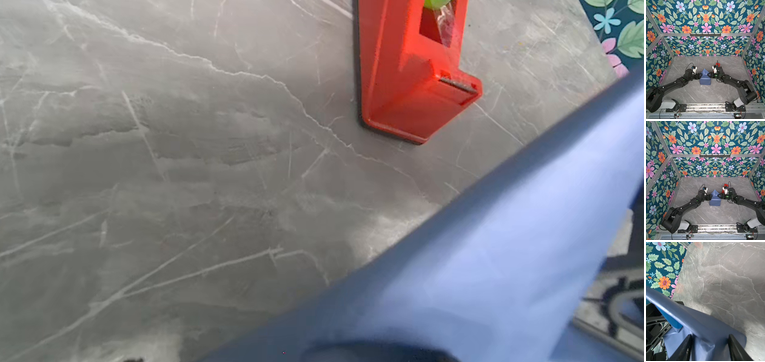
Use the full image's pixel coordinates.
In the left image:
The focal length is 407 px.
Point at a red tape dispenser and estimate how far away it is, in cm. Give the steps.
Position in the image: (411, 28)
Edges: (357, 25), (465, 21)
Apparent size = sqrt((465 - 357)^2 + (25 - 21)^2) = 108 px
True size: about 7.8 cm
Depth = focal length * true size / apparent size = 407 * 7.8 / 108 = 29.4 cm
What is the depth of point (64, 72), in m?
0.210
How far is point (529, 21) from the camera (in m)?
0.483
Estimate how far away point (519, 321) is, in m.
0.088
